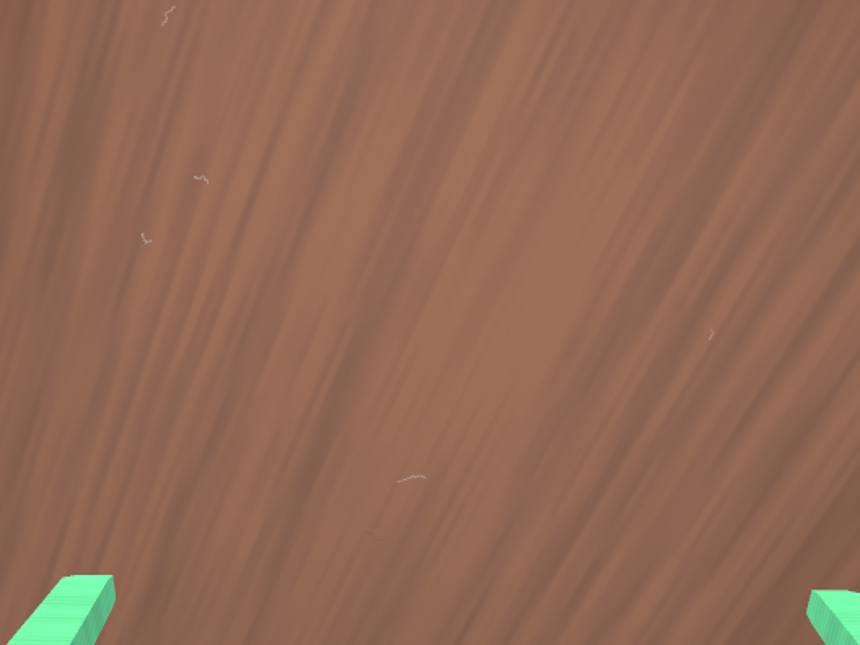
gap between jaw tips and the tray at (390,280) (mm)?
54 millimeters

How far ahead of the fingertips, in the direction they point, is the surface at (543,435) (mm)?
32 millimeters

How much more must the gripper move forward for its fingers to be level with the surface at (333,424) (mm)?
33 millimeters

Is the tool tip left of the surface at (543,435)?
Yes

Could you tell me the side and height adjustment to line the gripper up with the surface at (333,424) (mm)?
Left by 23 millimeters, up by 11 millimeters

